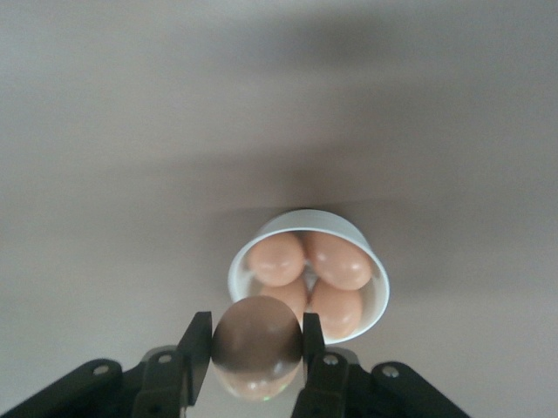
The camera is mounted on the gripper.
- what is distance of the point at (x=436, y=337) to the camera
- 0.326 m
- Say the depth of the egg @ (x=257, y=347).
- 0.141 m
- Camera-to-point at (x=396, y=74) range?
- 0.210 m
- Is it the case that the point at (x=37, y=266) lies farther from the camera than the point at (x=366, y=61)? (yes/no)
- Yes
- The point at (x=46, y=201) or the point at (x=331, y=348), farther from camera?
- The point at (x=46, y=201)
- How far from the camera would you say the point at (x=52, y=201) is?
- 0.300 m
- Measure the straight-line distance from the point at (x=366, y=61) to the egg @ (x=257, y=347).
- 0.176 m
